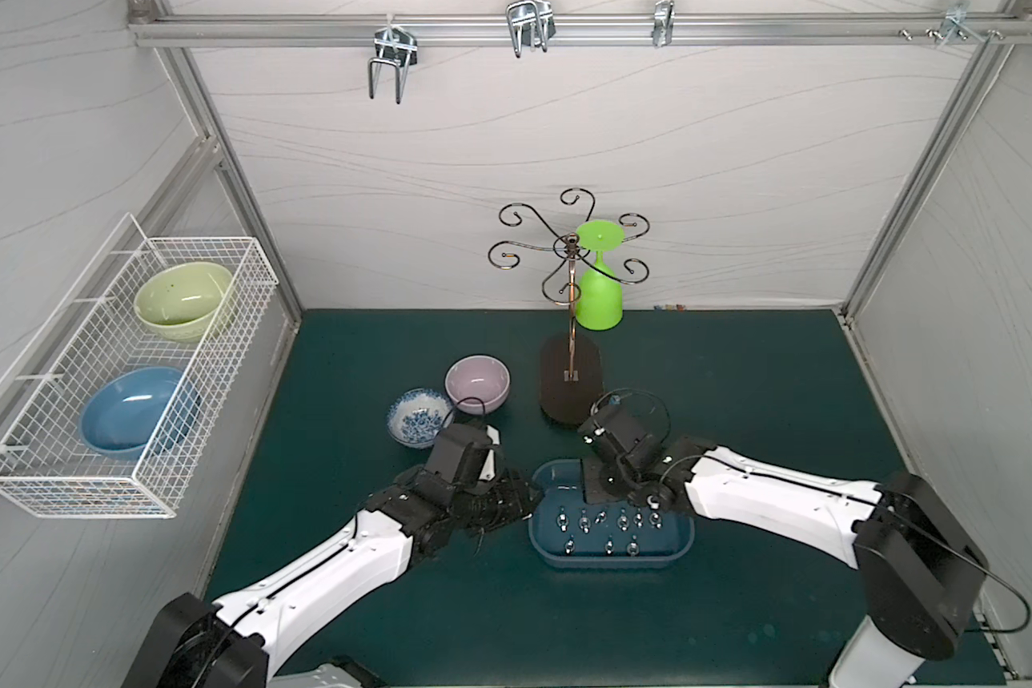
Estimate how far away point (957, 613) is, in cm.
46.6
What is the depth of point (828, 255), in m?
1.173
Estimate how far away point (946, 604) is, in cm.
46.6
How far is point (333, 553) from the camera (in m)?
0.529
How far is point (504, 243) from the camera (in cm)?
85.8
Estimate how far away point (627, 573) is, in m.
0.890
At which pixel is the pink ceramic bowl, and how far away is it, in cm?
(475, 384), 107.0 cm
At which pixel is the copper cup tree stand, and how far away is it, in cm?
(572, 370), 109.1 cm
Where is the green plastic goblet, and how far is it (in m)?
(599, 298), 0.949 m
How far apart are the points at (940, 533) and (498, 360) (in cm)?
73.7
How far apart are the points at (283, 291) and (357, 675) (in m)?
0.797
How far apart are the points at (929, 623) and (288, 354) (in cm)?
113.3
